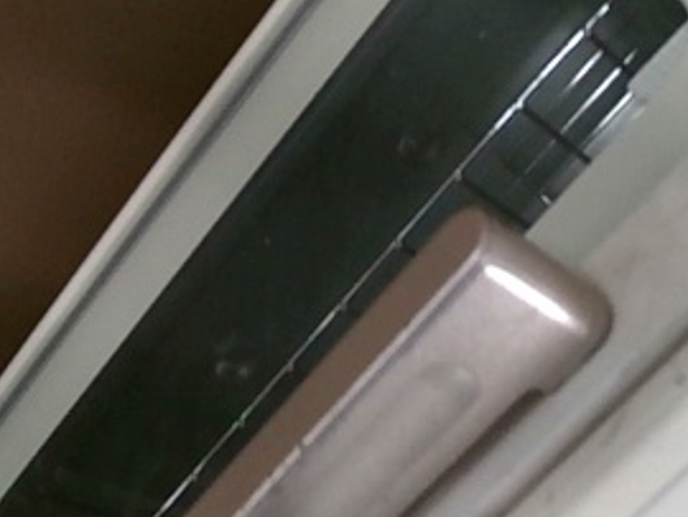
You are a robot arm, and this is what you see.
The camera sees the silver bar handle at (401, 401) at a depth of 5.4 in.
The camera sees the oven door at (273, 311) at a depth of 8.9 in.
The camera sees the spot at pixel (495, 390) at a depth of 5.5 in.
